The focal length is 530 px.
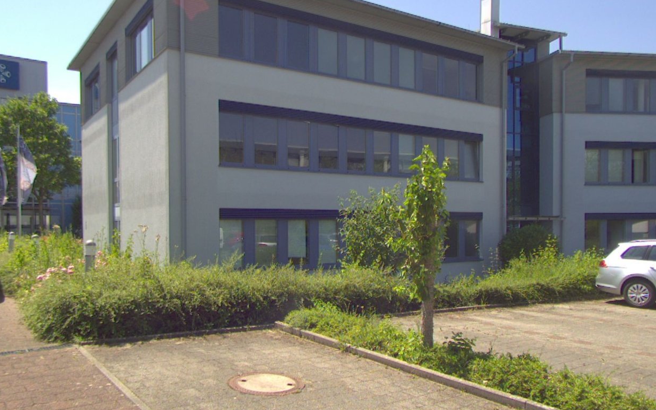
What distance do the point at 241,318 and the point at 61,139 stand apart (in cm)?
3436

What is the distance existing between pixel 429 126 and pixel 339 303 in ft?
45.4

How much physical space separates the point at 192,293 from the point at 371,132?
1346 cm

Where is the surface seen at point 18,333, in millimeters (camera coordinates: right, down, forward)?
(-4053, 1612, 6535)

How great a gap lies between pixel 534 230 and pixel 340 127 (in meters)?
8.69

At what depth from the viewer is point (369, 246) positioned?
39.5 ft

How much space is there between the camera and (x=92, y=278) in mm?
7310

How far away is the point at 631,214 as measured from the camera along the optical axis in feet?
84.9

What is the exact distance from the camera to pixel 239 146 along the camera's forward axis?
54.9ft

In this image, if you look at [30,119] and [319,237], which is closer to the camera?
[319,237]

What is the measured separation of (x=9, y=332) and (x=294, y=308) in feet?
12.8

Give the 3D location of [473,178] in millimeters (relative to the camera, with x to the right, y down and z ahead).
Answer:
(5991, -1029, 22713)

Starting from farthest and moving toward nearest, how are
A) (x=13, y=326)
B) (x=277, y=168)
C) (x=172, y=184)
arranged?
(x=277, y=168) → (x=172, y=184) → (x=13, y=326)

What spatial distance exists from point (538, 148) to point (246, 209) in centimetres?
1594

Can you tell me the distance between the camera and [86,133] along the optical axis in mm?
24823

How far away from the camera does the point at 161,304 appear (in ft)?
22.5

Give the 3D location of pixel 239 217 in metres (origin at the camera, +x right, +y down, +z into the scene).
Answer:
(-2.81, 0.37, 16.51)

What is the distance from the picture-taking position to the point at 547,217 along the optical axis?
1011 inches

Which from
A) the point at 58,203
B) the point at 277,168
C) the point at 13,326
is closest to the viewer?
the point at 13,326

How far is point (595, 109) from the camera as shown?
84.3 feet

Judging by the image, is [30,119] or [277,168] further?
[30,119]

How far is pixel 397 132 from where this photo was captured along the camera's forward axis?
67.2 feet

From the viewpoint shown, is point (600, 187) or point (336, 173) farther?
point (600, 187)
